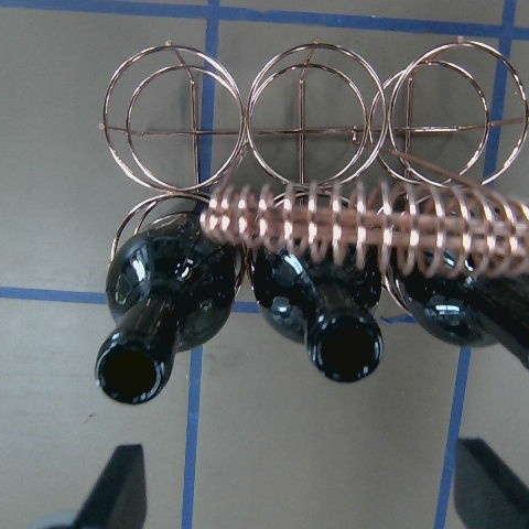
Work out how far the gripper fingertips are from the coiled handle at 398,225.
8 cm
